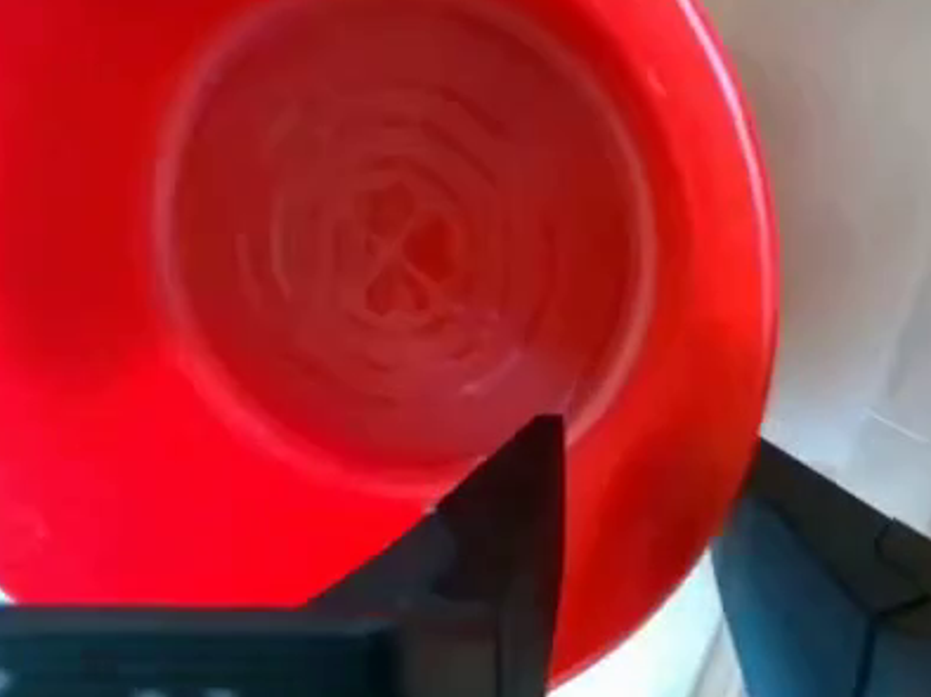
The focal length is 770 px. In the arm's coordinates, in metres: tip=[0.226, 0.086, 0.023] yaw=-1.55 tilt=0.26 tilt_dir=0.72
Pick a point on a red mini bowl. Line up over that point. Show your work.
Red mini bowl: at (289, 249)
Spot straight below the gripper: (648, 459)
Gap right in the image ~ -0.063 m
Gap up in the image ~ 0.028 m
Image right, in the arm's axes = (cos(yaw), sin(yaw)) = (cos(-1.55), sin(-1.55)) = (0.021, -1.000)
Image up, in the arm's axes = (-sin(yaw), cos(yaw)) = (1.000, 0.021)
Move = gap right * image right + gap up * image up = -0.063 * (0.021, -1.000) + 0.028 * (1.000, 0.021) = (0.027, 0.064) m
New position = tip + move = (0.226, 0.086) + (0.027, 0.064) = (0.253, 0.150) m
Length of the move = sqrt(0.027**2 + 0.064**2) = 0.069 m
Lined up before the move (within 0.02 m)? 0.069 >= 0.02, so no
